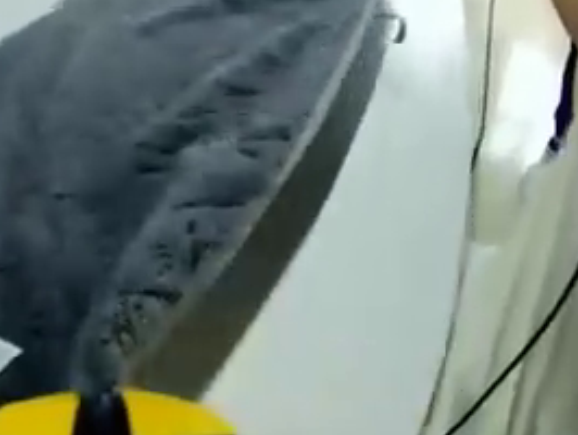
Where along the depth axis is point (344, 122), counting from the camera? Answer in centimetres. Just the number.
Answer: 29.5
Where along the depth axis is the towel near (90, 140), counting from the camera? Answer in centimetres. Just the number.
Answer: 20.5
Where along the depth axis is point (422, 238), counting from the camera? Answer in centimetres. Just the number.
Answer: 23.7
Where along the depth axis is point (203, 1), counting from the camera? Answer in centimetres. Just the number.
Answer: 37.3
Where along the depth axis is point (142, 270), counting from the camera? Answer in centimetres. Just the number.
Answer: 14.1
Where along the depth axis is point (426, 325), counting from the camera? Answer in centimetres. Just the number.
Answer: 20.0
